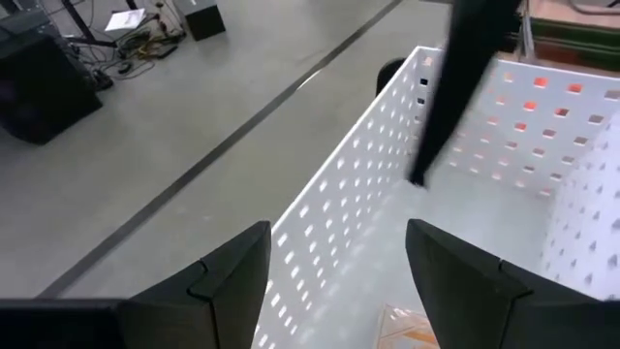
Comparing pixel (582, 102) and pixel (250, 205), the more distant object is pixel (250, 205).
Comparing pixel (143, 112) and pixel (589, 60), the more distant object is pixel (143, 112).
Comparing pixel (549, 199) and pixel (243, 196), the more distant object is pixel (243, 196).
Pixel (38, 30) has a depth from the camera of 2.0 m.
Pixel (589, 60) lies at a distance from pixel (250, 205) of about 1.3 m.
The real-world distance between pixel (38, 30) and pixel (549, 199) is approximately 2.8 m.
distance from pixel (143, 112) to pixel (582, 102) is roughly 2.4 m
